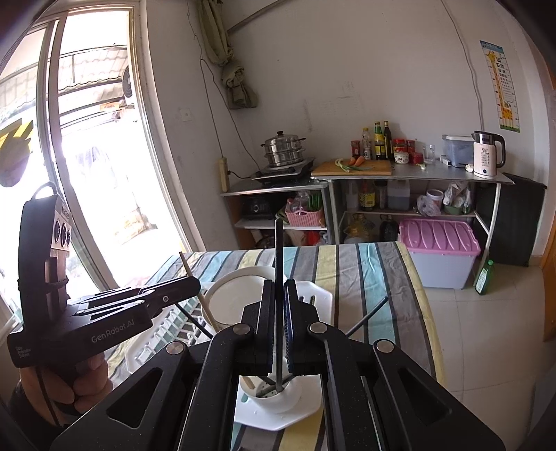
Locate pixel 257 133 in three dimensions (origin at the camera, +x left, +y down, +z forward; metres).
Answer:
(0.151, -0.797, 1.585)

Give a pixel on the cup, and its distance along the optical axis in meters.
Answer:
(278, 398), 0.187 meters

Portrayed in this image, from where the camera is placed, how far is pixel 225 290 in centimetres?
37.2

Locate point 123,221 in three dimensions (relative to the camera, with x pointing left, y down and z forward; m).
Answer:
(2.633, -0.192, 3.001)

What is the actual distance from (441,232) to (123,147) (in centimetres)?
353.2

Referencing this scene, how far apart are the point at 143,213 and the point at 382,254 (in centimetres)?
386.2

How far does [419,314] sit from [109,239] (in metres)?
3.833

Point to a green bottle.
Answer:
(484, 277)

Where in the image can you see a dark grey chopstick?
(278, 250)

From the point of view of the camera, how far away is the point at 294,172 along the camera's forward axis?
1.165m

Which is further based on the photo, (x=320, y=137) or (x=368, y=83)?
(x=320, y=137)

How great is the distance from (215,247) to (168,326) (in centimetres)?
106.6

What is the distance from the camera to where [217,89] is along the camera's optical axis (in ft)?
4.174

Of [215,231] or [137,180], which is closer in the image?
[215,231]

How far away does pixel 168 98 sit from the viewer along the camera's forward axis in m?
0.963

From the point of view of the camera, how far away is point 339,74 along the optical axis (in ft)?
3.683

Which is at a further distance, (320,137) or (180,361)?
(320,137)

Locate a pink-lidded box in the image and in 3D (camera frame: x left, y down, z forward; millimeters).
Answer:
(438,239), at (-952, 37, 999)

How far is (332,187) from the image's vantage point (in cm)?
110.8

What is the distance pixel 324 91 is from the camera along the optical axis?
122.9 centimetres

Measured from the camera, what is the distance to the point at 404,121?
3.553ft
